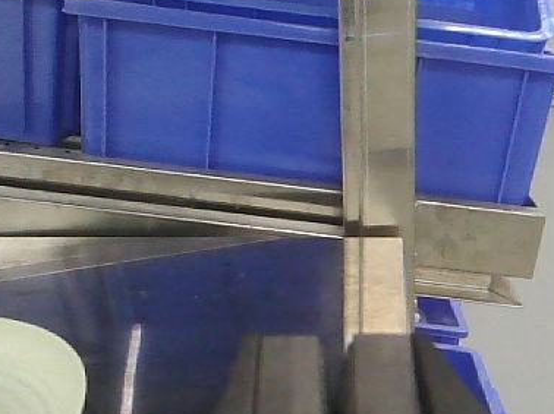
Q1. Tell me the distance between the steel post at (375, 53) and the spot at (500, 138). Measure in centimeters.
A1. Somewhere around 16.2 cm.

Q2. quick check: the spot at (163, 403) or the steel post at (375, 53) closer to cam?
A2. It's the spot at (163, 403).

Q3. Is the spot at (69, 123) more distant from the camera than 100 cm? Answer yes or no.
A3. No

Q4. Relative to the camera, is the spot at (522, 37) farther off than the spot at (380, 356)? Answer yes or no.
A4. Yes

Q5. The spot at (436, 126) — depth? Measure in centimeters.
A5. Roughly 67.1 cm from the viewpoint.

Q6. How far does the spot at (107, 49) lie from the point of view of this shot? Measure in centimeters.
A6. Its depth is about 68.2 cm.

